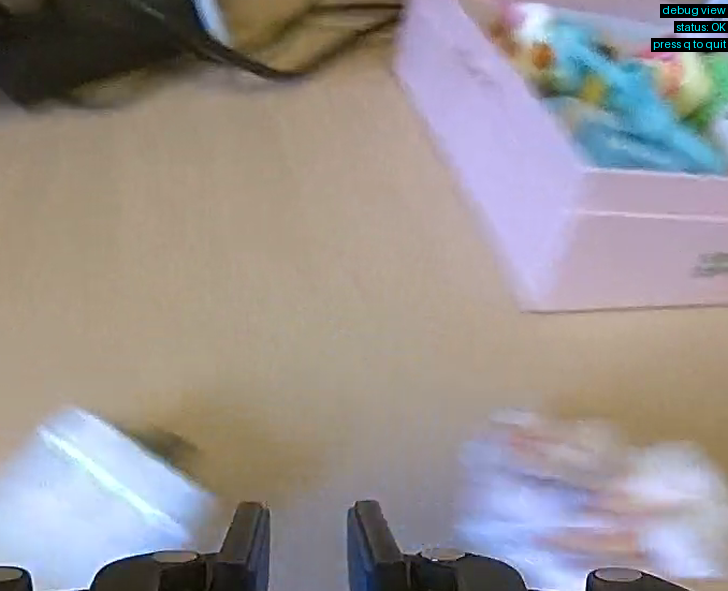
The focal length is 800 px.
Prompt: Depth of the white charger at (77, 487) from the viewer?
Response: around 20.1 centimeters

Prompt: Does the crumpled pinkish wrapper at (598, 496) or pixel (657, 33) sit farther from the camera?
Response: pixel (657, 33)

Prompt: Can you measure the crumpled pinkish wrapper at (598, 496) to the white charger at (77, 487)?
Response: around 14.1 centimeters

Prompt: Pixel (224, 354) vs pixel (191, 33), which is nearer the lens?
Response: pixel (224, 354)

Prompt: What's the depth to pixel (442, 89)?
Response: around 37.9 centimeters

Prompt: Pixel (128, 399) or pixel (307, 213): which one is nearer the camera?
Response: pixel (128, 399)

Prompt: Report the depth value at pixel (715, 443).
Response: around 27.6 centimeters

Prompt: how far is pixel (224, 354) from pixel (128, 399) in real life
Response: around 3.8 centimeters

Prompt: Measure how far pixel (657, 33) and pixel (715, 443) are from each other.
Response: around 28.0 centimeters

